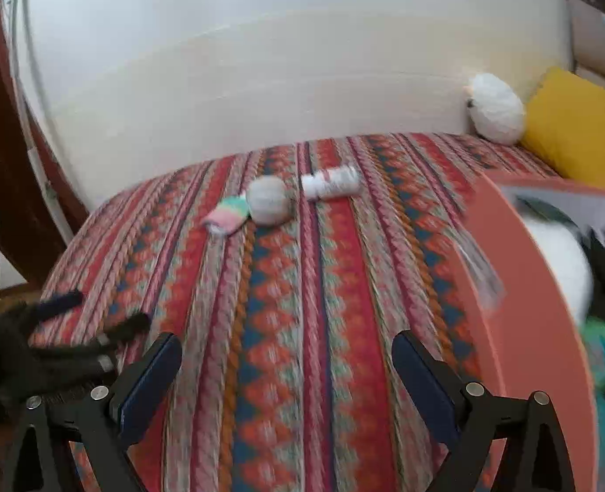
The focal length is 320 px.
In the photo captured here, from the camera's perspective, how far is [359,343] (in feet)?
0.81

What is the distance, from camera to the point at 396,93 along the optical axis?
0.54 meters

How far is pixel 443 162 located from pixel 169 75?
62.6 cm

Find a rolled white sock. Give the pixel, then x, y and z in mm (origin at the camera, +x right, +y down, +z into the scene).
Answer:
[331, 182], at (42, -92, 384)

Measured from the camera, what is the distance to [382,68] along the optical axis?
1.653 ft

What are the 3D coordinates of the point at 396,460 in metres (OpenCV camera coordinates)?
(0.083, 0.176, 0.161)

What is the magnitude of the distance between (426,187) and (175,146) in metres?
0.59

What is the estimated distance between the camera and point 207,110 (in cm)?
56.0

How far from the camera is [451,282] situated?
0.904 feet

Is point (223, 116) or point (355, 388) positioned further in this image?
point (223, 116)

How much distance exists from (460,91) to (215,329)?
74.5 centimetres

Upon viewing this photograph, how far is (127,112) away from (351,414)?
772 millimetres

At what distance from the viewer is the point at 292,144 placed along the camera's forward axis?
1.837ft

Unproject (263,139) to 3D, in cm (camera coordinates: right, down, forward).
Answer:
(-9.3, -26.3, 62.1)

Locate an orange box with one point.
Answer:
(529, 311)

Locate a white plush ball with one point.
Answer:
(495, 108)

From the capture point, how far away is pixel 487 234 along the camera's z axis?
0.762ft

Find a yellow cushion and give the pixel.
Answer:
[577, 127]

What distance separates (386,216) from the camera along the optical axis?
362 millimetres

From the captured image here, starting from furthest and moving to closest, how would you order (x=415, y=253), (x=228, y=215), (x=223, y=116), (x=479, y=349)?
1. (x=223, y=116)
2. (x=228, y=215)
3. (x=415, y=253)
4. (x=479, y=349)

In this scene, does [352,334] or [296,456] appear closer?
[296,456]
